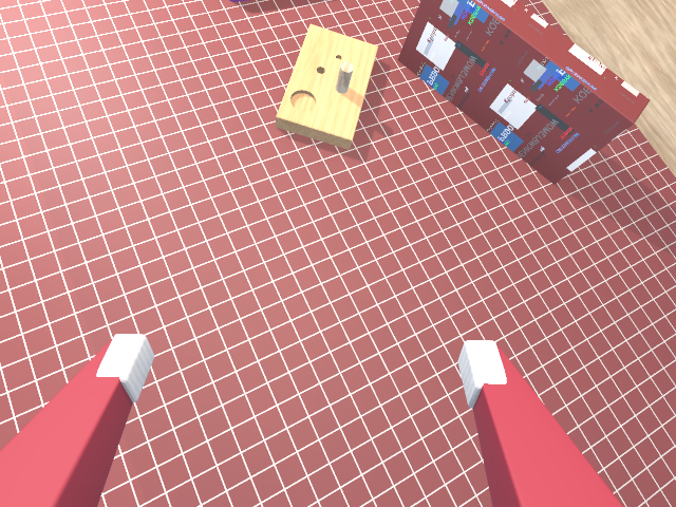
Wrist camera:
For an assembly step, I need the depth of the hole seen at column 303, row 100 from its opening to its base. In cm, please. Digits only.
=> 0.4
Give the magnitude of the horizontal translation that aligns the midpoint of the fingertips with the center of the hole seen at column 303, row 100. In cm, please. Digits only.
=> 20.5
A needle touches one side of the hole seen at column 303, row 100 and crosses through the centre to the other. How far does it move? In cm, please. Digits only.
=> 2.0
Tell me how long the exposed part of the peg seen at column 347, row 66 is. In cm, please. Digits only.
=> 2.3
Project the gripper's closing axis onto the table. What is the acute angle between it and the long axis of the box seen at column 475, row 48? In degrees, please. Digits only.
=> 40
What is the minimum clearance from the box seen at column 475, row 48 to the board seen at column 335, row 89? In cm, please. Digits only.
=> 2.0
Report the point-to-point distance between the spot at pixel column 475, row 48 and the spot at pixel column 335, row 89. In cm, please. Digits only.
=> 10.8
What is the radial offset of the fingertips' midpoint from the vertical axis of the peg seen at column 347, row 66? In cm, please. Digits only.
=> 22.3
